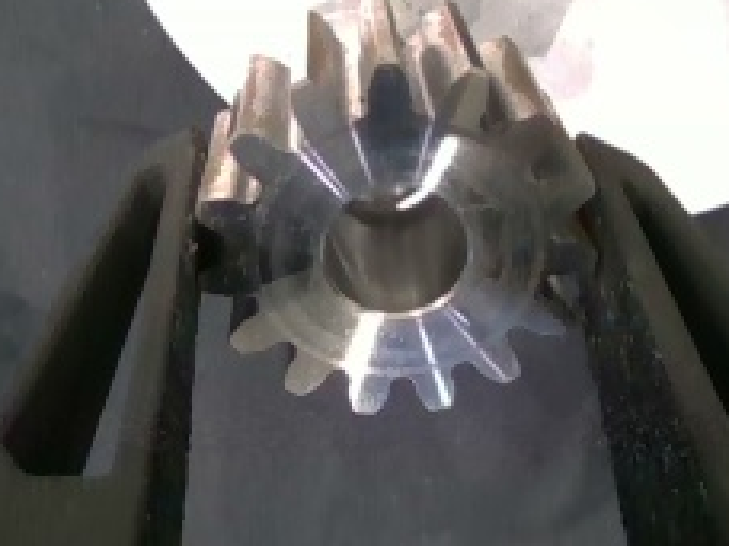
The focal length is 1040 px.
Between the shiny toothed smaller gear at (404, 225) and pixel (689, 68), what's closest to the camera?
I'd say the shiny toothed smaller gear at (404, 225).
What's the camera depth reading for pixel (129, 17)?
Roughly 6.0 inches.
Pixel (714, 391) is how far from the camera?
That's 3.5 inches.
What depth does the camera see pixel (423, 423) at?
About 7.7 inches from the camera.
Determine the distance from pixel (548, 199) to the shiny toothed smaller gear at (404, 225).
Roughly 0.6 inches in a straight line.
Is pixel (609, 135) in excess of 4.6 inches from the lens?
Yep.
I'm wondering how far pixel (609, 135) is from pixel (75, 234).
3.4 inches
